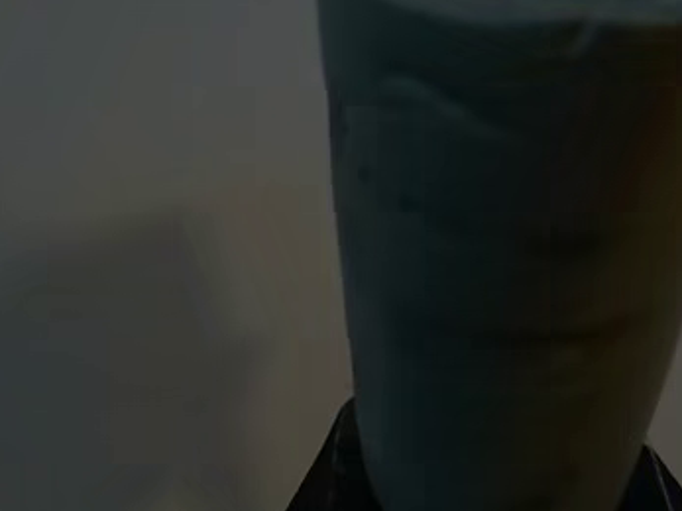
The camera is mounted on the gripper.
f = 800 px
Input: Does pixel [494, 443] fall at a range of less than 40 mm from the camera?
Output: No.
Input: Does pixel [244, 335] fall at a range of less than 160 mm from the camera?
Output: No.
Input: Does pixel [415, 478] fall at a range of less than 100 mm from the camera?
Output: Yes.
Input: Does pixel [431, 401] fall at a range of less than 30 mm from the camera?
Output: No.
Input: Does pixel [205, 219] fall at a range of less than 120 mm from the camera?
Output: No.
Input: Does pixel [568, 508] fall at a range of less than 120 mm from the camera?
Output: Yes.
